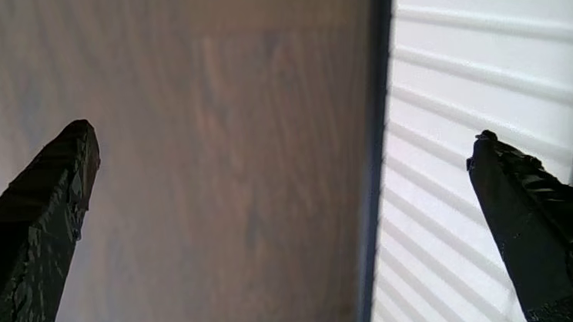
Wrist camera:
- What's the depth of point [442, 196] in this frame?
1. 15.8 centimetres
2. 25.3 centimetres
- 2
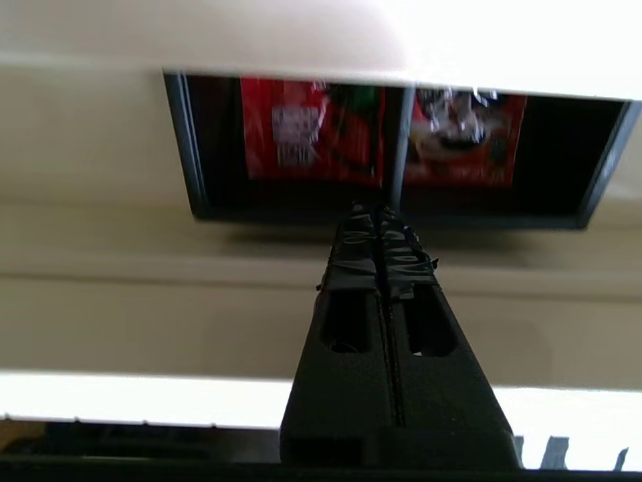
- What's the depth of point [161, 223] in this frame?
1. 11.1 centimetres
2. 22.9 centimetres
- 2
